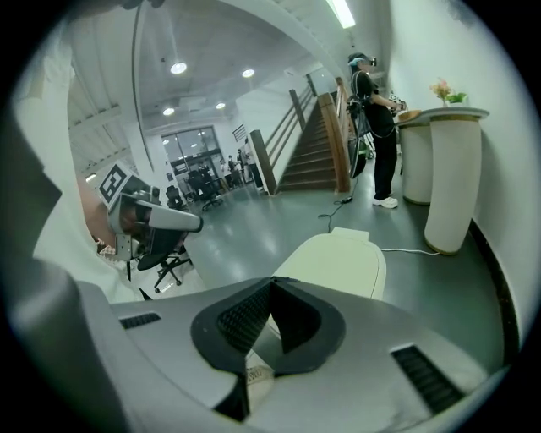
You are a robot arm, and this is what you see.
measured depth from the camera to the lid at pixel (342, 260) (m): 0.25
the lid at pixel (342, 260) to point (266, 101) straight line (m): 3.50
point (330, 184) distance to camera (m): 1.90
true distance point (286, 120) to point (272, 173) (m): 1.69
